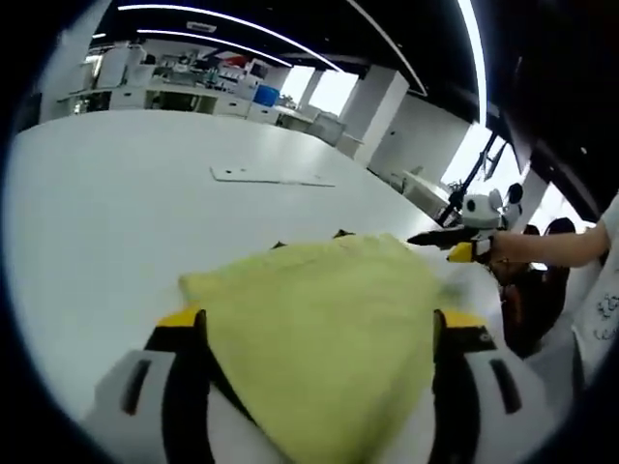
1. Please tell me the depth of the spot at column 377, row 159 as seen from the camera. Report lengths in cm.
Around 495.6 centimetres
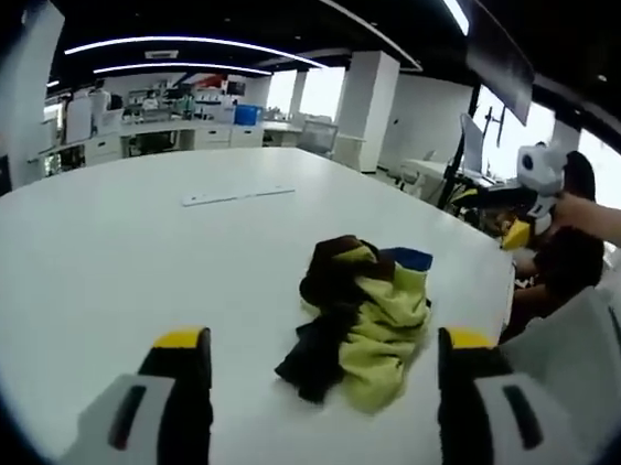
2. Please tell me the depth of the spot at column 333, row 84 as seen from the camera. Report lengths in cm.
Around 508.7 centimetres
